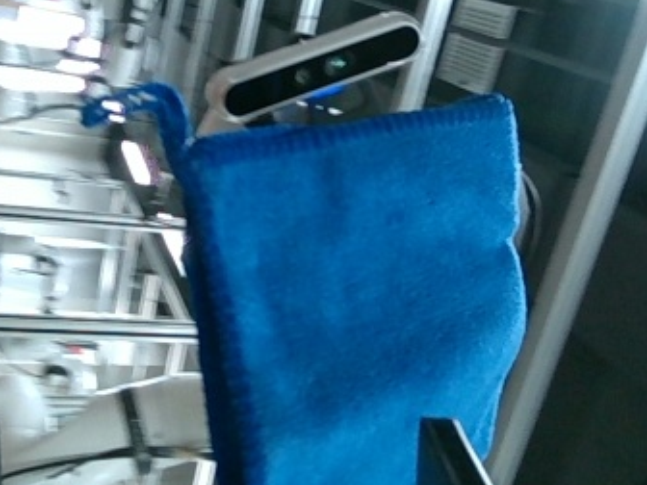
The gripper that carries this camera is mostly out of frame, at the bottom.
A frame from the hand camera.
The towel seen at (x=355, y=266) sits 7in from the camera.
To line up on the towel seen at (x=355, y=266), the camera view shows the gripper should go up.
